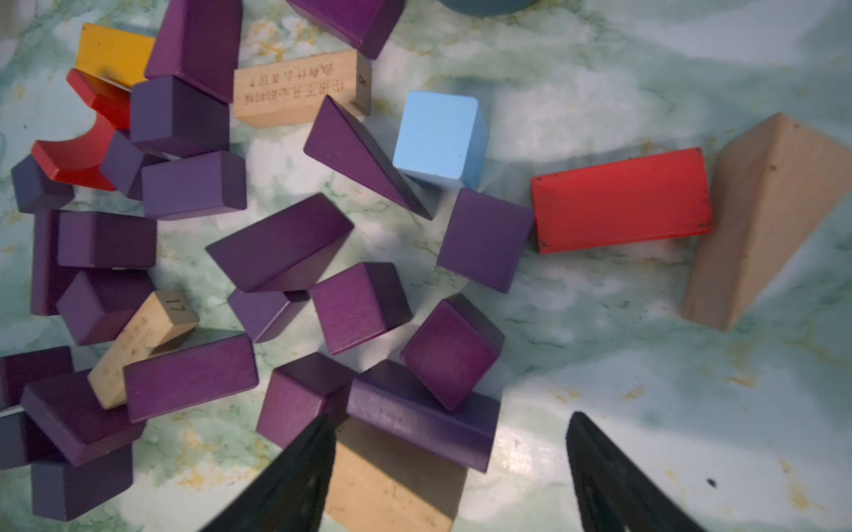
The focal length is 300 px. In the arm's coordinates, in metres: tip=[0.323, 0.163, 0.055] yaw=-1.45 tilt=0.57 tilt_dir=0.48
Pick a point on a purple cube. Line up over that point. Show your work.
Purple cube: pixel (359, 300)
Spot straight below the gripper: (455, 403)
Error right in the image ≈ -0.041 m
Error up in the image ≈ 0.036 m
Image right, in the arm's axes = (cos(yaw), sin(yaw)) = (cos(-1.45), sin(-1.45)) = (0.121, -0.993)
Image up, in the arm's axes = (-sin(yaw), cos(yaw)) = (0.993, 0.121)
Move = error right × image right + error up × image up = -0.041 × (0.121, -0.993) + 0.036 × (0.993, 0.121) = (0.031, 0.045) m
Goal = tip + move = (0.323, 0.163) + (0.031, 0.045) = (0.354, 0.208) m
Distance to move = √(0.031² + 0.045²) = 0.055 m
Lined up before moving (within 0.02 m)? 0.055 ≥ 0.02, so no
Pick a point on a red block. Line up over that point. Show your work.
Red block: pixel (637, 200)
Spot straight below the gripper: (455, 403)
Error right in the image ≈ 0.069 m
Error up in the image ≈ 0.073 m
Image right, in the arm's axes = (cos(yaw), sin(yaw)) = (cos(-1.45), sin(-1.45)) = (0.121, -0.993)
Image up, in the arm's axes = (-sin(yaw), cos(yaw)) = (0.993, 0.121)
Move = error right × image right + error up × image up = 0.069 × (0.121, -0.993) + 0.073 × (0.993, 0.121) = (0.081, -0.060) m
Goal = tip + move = (0.323, 0.163) + (0.081, -0.060) = (0.404, 0.103) m
Distance to move = √(0.081² + (-0.060)²) = 0.101 m
Lined up before moving (within 0.02 m)? 0.101 ≥ 0.02, so no
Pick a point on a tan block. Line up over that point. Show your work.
Tan block: pixel (279, 91)
Spot straight below the gripper: (455, 403)
Error right in the image ≈ -0.095 m
Error up in the image ≈ 0.135 m
Image right, in the arm's axes = (cos(yaw), sin(yaw)) = (cos(-1.45), sin(-1.45)) = (0.121, -0.993)
Image up, in the arm's axes = (-sin(yaw), cos(yaw)) = (0.993, 0.121)
Move = error right × image right + error up × image up = -0.095 × (0.121, -0.993) + 0.135 × (0.993, 0.121) = (0.123, 0.111) m
Goal = tip + move = (0.323, 0.163) + (0.123, 0.111) = (0.446, 0.274) m
Distance to move = √(0.123² + 0.111²) = 0.166 m
Lined up before moving (within 0.02 m)? 0.166 ≥ 0.02, so no
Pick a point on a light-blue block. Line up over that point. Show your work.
Light-blue block: pixel (442, 145)
Spot straight below the gripper: (455, 403)
Error right in the image ≈ -0.005 m
Error up in the image ≈ 0.094 m
Image right, in the arm's axes = (cos(yaw), sin(yaw)) = (cos(-1.45), sin(-1.45)) = (0.121, -0.993)
Image up, in the arm's axes = (-sin(yaw), cos(yaw)) = (0.993, 0.121)
Move = error right × image right + error up × image up = -0.005 × (0.121, -0.993) + 0.094 × (0.993, 0.121) = (0.093, 0.016) m
Goal = tip + move = (0.323, 0.163) + (0.093, 0.016) = (0.416, 0.179) m
Distance to move = √(0.093² + 0.016²) = 0.094 m
Lined up before moving (within 0.02 m)? 0.094 ≥ 0.02, so no
